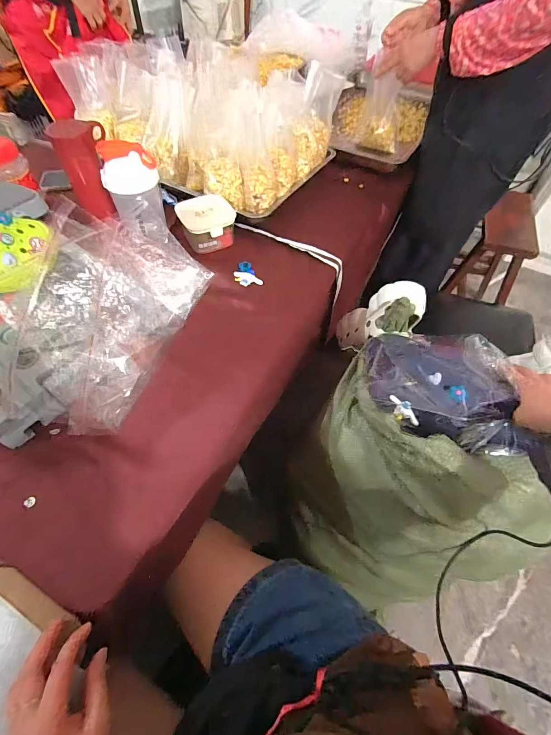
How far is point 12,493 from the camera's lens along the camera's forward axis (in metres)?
0.458

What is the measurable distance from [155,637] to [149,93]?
1118 millimetres

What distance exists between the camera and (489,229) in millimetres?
1128

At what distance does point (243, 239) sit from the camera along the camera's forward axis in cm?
73.6

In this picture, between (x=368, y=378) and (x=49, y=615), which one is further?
(x=368, y=378)

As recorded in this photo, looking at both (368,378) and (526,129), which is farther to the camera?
(526,129)

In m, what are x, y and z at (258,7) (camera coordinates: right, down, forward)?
(-0.106, -2.187, 2.026)

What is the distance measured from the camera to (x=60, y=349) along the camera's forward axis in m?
0.452

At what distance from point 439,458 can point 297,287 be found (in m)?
0.401

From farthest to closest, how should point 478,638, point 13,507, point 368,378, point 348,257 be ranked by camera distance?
point 478,638
point 348,257
point 368,378
point 13,507

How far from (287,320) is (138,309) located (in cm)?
26.6

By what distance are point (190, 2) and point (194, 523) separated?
2564mm

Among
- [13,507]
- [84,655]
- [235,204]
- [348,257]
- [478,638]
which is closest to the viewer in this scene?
[84,655]

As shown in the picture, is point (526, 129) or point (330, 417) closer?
point (330, 417)

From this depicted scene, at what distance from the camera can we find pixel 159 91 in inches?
31.55

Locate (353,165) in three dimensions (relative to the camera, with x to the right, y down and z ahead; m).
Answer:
(0.217, -0.565, 0.935)

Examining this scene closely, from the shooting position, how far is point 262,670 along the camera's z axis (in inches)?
15.20

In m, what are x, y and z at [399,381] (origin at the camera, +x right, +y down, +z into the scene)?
(0.206, 0.023, 0.553)

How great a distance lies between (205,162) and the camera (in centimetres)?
74.5

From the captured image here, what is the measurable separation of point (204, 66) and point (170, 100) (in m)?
0.216

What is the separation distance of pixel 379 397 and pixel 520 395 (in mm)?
202

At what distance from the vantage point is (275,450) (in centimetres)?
117.4

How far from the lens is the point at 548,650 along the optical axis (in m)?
0.956
